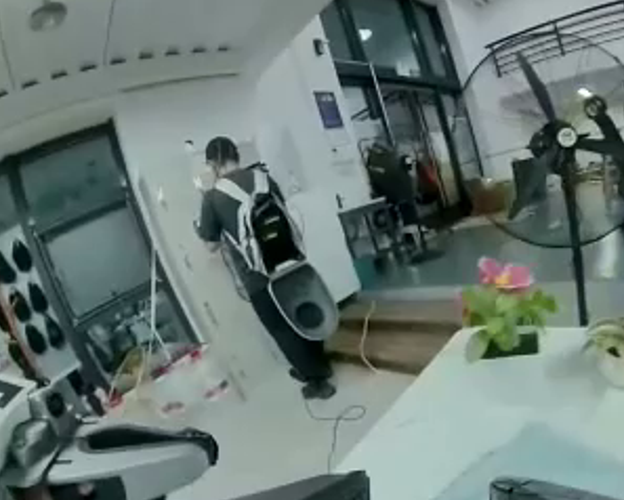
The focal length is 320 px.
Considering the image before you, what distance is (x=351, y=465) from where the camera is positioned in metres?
0.289

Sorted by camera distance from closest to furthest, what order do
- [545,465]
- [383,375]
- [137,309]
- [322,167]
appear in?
[545,465], [383,375], [137,309], [322,167]

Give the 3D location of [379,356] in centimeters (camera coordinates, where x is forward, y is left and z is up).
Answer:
(192.0, -40.3, -66.9)

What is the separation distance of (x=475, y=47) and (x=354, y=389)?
22.830 feet

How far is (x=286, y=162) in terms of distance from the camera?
10.727ft

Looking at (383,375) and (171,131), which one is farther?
(171,131)

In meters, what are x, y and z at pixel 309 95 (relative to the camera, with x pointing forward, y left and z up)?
(3.556, 0.091, 1.680)

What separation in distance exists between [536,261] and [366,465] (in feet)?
7.332

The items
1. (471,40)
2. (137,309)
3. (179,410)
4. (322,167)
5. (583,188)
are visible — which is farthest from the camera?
(471,40)

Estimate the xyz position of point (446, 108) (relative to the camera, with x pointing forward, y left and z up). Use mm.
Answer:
(5416, -2248, 2697)

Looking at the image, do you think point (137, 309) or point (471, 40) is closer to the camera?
point (137, 309)

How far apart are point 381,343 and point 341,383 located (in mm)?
383

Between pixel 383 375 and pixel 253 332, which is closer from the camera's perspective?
pixel 383 375

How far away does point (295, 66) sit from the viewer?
11.478 ft

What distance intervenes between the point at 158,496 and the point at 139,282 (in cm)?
295.3

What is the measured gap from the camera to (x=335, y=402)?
5.817 feet

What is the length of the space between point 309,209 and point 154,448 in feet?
9.068

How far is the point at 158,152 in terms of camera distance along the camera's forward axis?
2783 millimetres

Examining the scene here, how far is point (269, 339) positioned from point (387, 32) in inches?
196.55

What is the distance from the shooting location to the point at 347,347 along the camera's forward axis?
224.4cm

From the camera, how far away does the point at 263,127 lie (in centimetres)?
323.3

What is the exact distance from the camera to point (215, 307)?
2.475m

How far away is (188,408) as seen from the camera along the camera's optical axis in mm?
2235
